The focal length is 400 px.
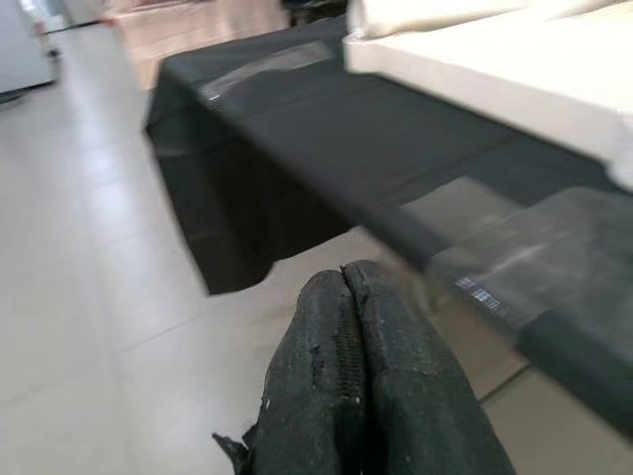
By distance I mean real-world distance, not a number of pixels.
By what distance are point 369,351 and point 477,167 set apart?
0.947ft

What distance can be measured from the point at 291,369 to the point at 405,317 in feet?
0.07

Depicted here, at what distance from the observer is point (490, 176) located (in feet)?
1.01

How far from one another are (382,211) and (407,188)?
1.37 inches

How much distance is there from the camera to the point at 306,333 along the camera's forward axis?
70 mm

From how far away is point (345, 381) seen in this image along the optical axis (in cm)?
6.3

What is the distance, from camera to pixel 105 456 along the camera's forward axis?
2.831 ft

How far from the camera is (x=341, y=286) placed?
0.273 ft

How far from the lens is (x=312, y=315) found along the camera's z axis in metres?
0.07

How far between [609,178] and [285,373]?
0.31 m

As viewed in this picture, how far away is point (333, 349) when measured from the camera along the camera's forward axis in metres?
0.07

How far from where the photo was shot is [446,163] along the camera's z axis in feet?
1.09

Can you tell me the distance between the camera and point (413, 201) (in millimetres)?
299

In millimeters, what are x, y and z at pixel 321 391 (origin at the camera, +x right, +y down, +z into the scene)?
(0, 23, 61)

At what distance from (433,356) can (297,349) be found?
0.074 feet

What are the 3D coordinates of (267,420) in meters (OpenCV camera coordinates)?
(-0.008, 0.028, 0.061)

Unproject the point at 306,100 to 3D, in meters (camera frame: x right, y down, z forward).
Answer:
(-0.017, -0.167, 0.488)
